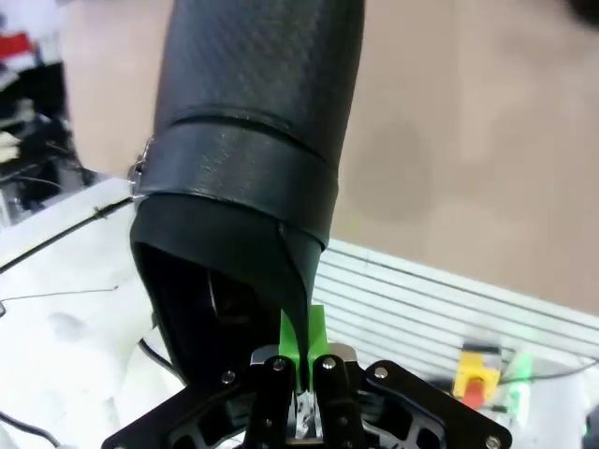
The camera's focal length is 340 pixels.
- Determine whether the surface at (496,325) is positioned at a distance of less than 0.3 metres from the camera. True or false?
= false
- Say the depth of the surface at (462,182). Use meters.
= 0.287
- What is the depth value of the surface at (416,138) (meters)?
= 0.292
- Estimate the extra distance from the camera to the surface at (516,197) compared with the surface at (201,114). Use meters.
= 0.174
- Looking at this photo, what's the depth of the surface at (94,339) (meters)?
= 0.522
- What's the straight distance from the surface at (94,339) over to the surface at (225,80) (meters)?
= 0.606
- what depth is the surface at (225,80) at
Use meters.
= 0.091
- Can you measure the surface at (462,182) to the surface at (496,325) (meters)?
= 0.317
